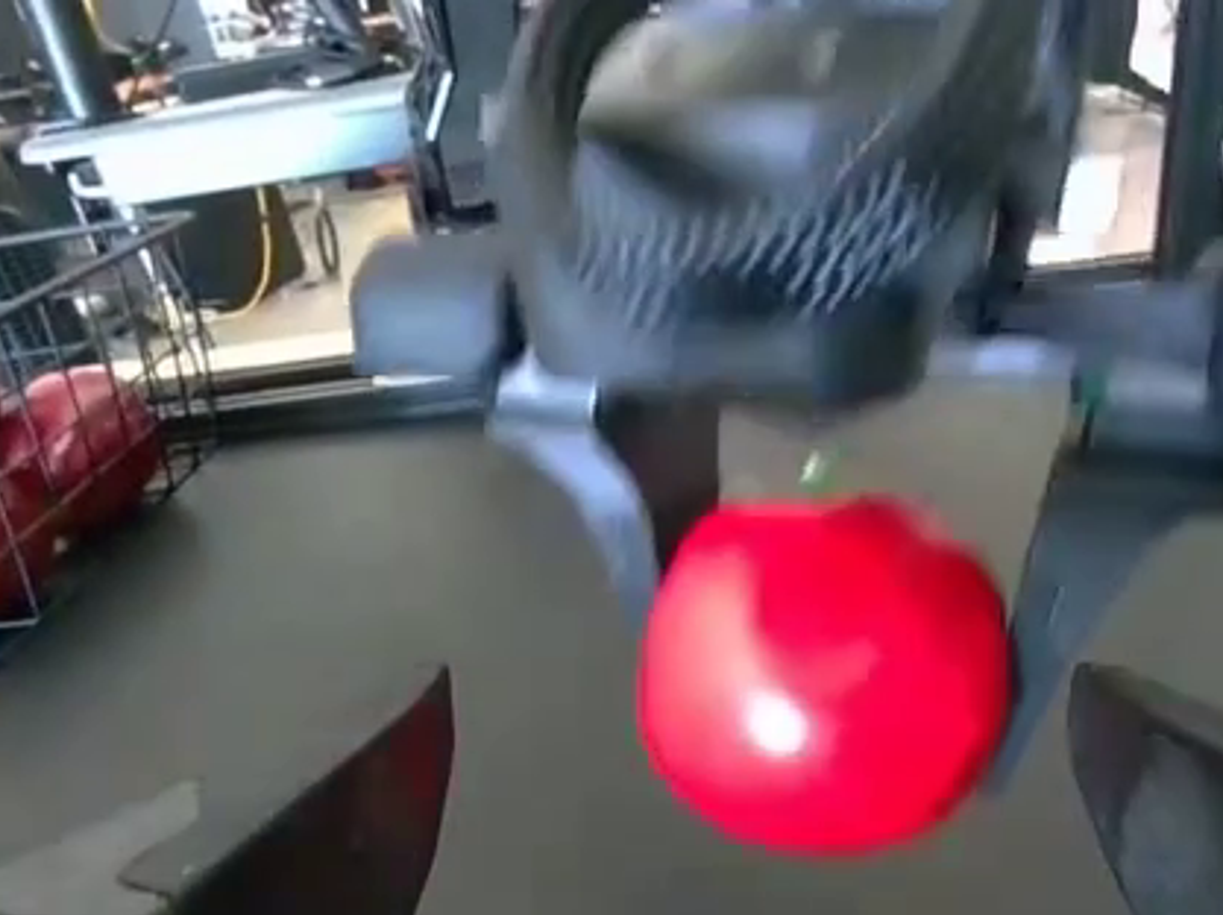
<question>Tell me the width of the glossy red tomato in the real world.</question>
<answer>Around 62 millimetres.</answer>
